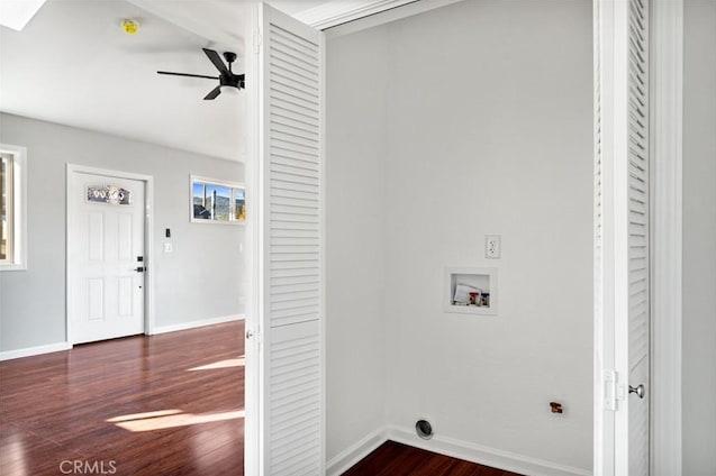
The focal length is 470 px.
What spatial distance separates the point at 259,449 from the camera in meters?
1.89

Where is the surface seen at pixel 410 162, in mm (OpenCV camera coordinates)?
(315, -453, 2804)

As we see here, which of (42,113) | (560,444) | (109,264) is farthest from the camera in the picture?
(109,264)

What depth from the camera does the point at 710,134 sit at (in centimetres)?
154

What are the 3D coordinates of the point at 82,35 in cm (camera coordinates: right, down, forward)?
(-182, -134, 311)

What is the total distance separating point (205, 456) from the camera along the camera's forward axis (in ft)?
8.83

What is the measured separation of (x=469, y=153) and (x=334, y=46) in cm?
93

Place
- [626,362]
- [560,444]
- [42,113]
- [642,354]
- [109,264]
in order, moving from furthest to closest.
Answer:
[109,264] > [42,113] > [560,444] > [642,354] > [626,362]

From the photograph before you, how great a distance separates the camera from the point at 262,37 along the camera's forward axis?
189 cm

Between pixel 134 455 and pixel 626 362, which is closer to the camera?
pixel 626 362

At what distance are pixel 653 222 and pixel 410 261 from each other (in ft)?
4.65

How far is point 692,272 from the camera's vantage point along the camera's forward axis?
1.56m

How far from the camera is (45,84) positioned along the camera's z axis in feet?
13.1

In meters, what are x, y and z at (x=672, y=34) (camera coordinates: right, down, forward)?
(1.05, -0.68, 1.56)

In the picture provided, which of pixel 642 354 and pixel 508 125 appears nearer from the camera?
pixel 642 354

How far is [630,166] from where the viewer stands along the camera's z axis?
1289 mm

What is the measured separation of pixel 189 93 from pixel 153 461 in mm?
3096

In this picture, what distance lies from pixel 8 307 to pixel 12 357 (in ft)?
1.73

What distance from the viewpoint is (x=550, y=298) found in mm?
2370

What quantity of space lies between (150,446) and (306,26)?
98.7 inches

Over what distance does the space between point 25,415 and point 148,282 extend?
2.97 m

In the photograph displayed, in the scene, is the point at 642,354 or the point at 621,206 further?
the point at 642,354

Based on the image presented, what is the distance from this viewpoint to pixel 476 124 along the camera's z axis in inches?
102
